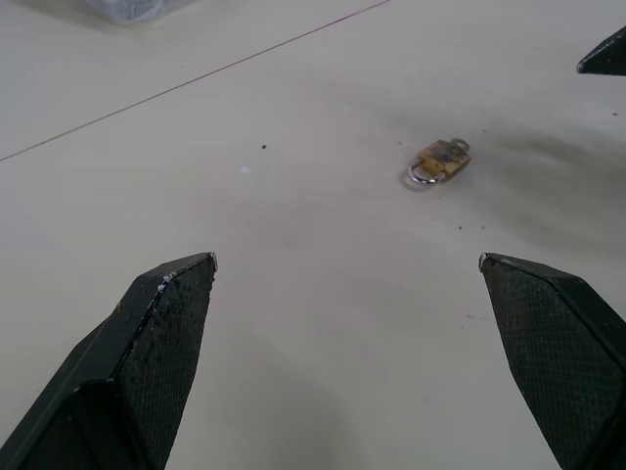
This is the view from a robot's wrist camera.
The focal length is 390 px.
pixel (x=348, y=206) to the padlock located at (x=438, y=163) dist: 7 cm.
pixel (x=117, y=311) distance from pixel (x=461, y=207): 18 cm.
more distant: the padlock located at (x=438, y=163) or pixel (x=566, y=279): The padlock located at (x=438, y=163).
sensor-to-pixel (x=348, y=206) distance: 20 cm.
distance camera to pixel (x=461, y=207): 20 cm.
